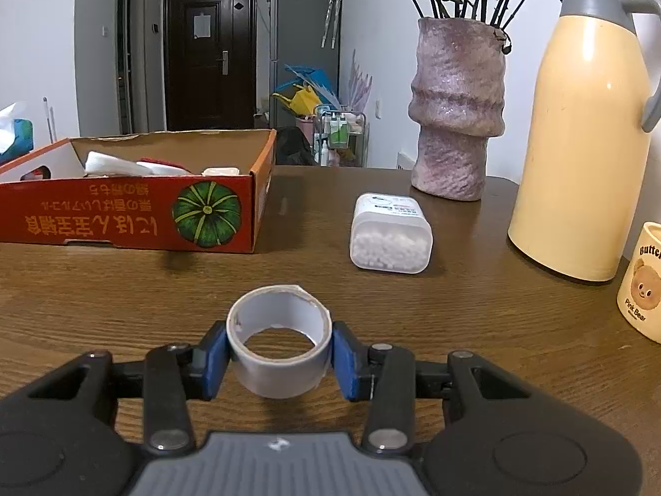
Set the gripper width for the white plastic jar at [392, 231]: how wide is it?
64 millimetres
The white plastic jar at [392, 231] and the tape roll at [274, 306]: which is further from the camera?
the white plastic jar
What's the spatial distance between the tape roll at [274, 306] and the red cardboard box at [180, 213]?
176 millimetres
